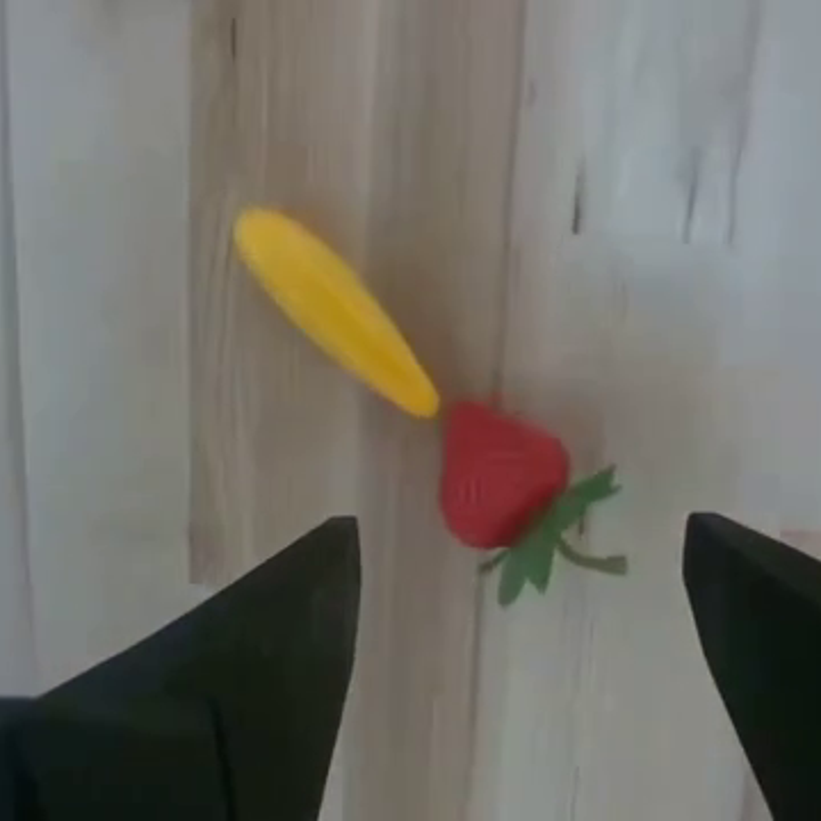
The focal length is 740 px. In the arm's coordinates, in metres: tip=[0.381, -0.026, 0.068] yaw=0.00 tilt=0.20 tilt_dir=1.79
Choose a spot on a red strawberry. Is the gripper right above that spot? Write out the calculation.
Red strawberry: at (505, 477)
Going straight down, the gripper lands at: (510, 456)
Offset right in the image ≈ -0.002 m
Offset up in the image ≈ -0.005 m
Image right, in the arm's axes = (cos(yaw), sin(yaw)) = (cos(0.00), sin(0.00)) = (1.000, 0.000)
Image up, in the arm's axes = (-sin(yaw), cos(yaw)) = (0.000, 1.000)
Move = offset right × image right + offset up × image up = -0.002 × (1.000, 0.000) + (-0.005) × (0.000, 1.000) = (-0.002, -0.005) m
Goal = tip + move = (0.381, -0.026) + (-0.002, -0.005) = (0.379, -0.031) m
Length of the move = √((-0.002)² + (-0.005)²) = 0.005 m
Lined up (within 0.02 m)? 0.005 < 0.02, so yes
